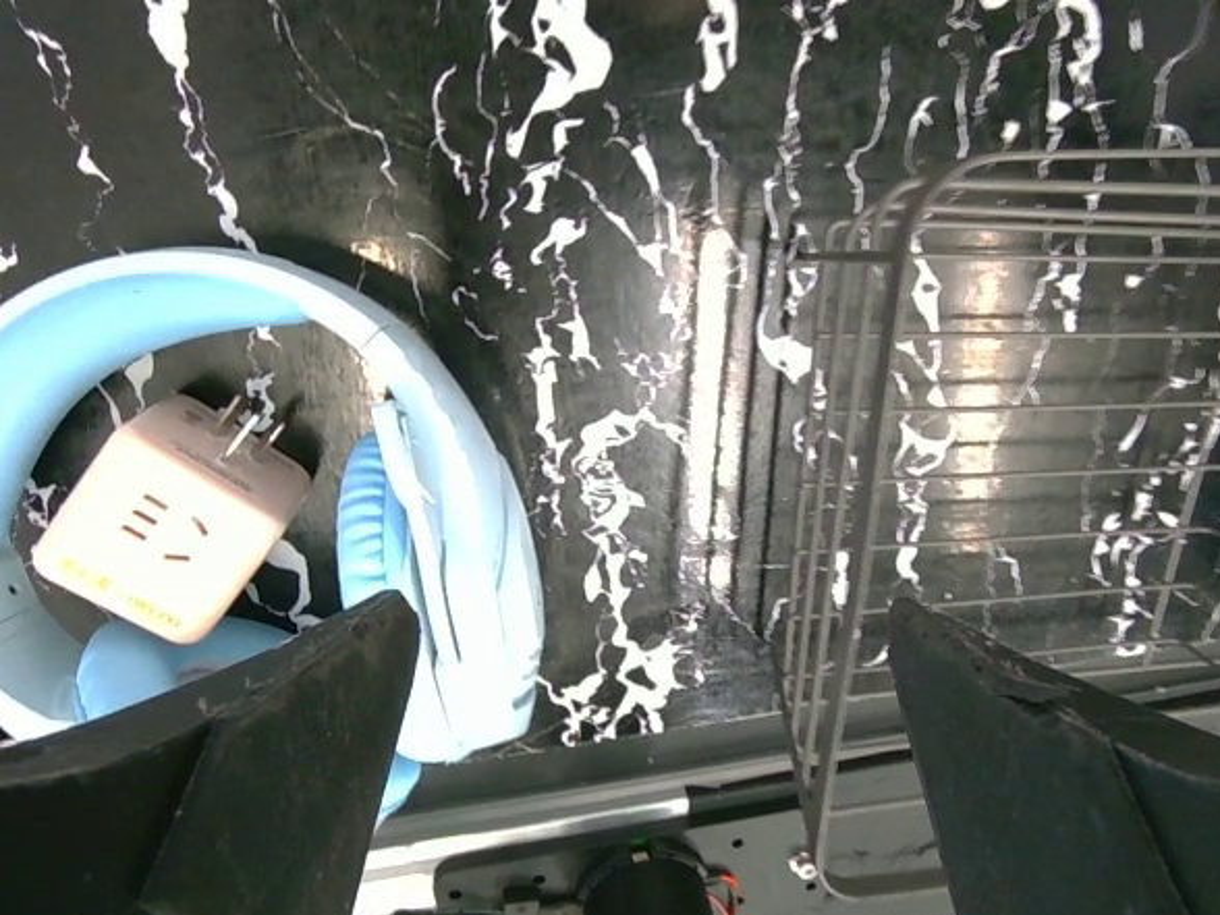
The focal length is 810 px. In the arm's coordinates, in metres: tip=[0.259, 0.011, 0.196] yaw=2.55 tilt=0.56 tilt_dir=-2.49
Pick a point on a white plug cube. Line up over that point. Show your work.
White plug cube: pixel (167, 519)
Spot straight below the gripper: (570, 399)
Gap right in the image ≈ -0.132 m
Gap up in the image ≈ -0.021 m
Image right, in the arm's axes = (cos(yaw), sin(yaw)) = (cos(2.55), sin(2.55)) = (-0.830, 0.558)
Image up, in the arm's axes = (-sin(yaw), cos(yaw)) = (-0.558, -0.830)
Move = gap right * image right + gap up * image up = -0.132 * (-0.830, 0.558) + (-0.021) * (-0.558, -0.830) = (0.121, -0.056) m
Goal = tip + move = (0.259, 0.011) + (0.121, -0.056) = (0.380, -0.045) m
Length of the move = sqrt(0.121^2 + (-0.056)^2) = 0.133 m
Lined up to begin with (within 0.02 m)? 0.133 >= 0.02, so no
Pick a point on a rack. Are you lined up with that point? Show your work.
Rack: pixel (996, 478)
Spot straight below the gripper: (570, 399)
Gap right in the image ≈ 0.194 m
Gap up in the image ≈ -0.043 m
Image right, in the arm's axes = (cos(yaw), sin(yaw)) = (cos(2.55), sin(2.55)) = (-0.830, 0.558)
Image up, in the arm's axes = (-sin(yaw), cos(yaw)) = (-0.558, -0.830)
Move = gap right * image right + gap up * image up = 0.194 * (-0.830, 0.558) + (-0.043) * (-0.558, -0.830) = (-0.137, 0.144) m
Goal = tip + move = (0.259, 0.011) + (-0.137, 0.144) = (0.122, 0.155) m
Length of the move = sqrt((-0.137)^2 + 0.144^2) = 0.199 m
Lined up (within 0.02 m)? 0.199 >= 0.02, so no
